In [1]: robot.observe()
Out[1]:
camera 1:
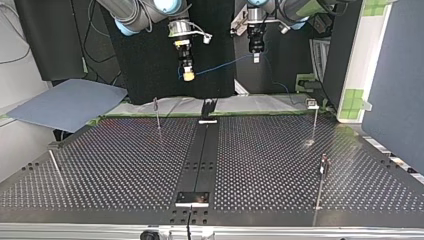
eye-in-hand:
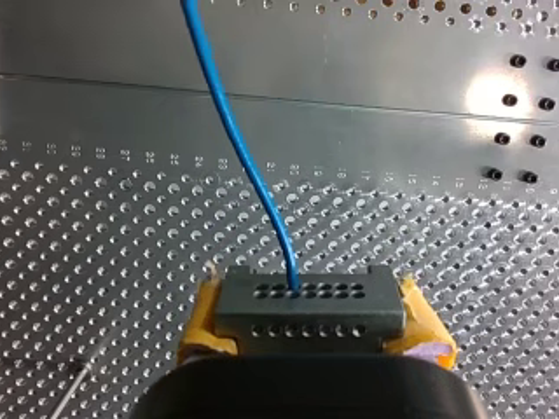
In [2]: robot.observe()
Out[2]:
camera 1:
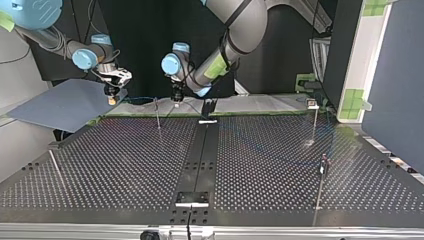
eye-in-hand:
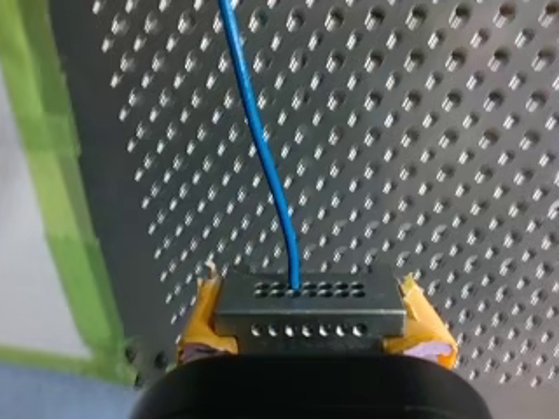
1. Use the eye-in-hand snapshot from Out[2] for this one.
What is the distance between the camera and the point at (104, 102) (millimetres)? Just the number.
326
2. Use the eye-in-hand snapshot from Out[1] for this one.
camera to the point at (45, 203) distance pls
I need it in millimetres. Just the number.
455
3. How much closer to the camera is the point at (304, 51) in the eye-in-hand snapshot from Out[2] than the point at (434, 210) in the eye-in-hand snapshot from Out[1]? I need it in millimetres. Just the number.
170
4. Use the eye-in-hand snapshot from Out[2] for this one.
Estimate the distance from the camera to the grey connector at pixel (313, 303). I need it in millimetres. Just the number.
115
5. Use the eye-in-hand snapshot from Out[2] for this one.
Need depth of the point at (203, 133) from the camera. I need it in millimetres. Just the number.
321
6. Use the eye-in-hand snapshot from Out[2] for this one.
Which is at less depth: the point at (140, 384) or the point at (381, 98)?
point at (381, 98)
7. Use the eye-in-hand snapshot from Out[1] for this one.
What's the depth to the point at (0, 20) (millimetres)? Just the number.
415
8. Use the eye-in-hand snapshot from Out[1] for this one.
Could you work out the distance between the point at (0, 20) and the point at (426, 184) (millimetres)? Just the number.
359
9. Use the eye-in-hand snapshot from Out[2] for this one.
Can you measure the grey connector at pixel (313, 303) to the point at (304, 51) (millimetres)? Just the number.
193
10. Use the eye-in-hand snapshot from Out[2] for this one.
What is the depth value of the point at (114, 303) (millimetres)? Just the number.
415
